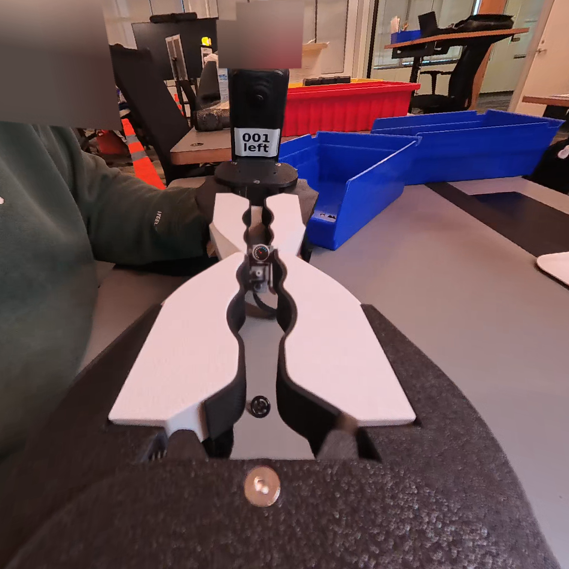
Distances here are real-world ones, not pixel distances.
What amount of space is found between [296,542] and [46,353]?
27.5 centimetres

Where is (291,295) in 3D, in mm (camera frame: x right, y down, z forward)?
(2, 3, 100)

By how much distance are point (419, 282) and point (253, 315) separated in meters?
0.199

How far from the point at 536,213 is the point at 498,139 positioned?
181 mm

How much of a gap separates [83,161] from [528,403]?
490mm

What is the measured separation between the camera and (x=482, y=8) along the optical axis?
3431 millimetres

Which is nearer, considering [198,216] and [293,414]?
[293,414]

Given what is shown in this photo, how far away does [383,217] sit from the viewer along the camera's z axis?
1.703ft

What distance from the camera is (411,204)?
22.05 inches

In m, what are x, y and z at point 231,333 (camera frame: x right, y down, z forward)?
(-0.015, 0.014, 0.084)

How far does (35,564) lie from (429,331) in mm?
314

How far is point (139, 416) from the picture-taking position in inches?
2.47

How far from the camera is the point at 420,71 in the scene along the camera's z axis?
144.92 inches

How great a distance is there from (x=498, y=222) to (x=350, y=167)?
28.4 centimetres

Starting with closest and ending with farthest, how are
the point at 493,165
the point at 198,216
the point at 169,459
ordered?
the point at 169,459 → the point at 198,216 → the point at 493,165

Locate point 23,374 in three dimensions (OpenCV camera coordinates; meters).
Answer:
(-0.192, 0.066, 0.209)

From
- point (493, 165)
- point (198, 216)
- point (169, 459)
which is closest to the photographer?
point (169, 459)

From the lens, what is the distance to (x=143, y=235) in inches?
14.26

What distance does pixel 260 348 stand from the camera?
28.8 cm

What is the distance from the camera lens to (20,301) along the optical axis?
22.9cm

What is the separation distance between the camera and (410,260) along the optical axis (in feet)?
1.334

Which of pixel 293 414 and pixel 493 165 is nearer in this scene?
pixel 293 414
